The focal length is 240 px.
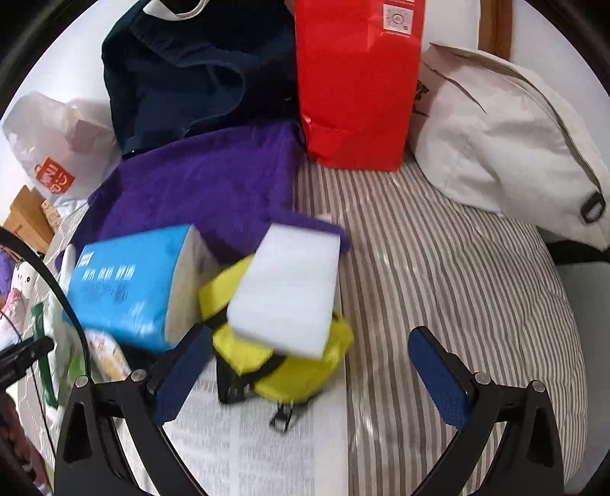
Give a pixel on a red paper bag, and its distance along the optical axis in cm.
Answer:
[358, 80], 16.6 cm

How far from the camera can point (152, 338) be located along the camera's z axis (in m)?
0.11

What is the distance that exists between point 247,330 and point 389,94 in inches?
9.08

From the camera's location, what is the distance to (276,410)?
0.13 metres

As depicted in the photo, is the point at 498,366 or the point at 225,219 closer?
the point at 498,366

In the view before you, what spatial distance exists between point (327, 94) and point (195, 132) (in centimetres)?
22.2

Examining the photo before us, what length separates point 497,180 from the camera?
16.2 cm

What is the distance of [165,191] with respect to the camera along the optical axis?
0.27 m

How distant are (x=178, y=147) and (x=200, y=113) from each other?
72 millimetres

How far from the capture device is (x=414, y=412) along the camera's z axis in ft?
0.40

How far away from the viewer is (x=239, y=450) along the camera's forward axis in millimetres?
114

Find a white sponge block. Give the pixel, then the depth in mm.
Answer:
[290, 290], 122 mm

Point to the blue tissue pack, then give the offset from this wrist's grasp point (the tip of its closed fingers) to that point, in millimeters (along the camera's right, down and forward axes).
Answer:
(126,282), offset (-131, -20, -2)

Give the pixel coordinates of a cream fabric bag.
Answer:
(503, 134)

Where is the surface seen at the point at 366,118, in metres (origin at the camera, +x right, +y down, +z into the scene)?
(0.058, -0.142, 0.201)

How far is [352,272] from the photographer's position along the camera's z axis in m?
0.19

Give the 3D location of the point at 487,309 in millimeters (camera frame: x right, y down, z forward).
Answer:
(152, 43, 155)

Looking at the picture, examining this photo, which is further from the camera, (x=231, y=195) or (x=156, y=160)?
(x=156, y=160)

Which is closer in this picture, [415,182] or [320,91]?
[320,91]

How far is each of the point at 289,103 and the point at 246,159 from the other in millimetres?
111

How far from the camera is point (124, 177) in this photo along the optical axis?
0.30 meters
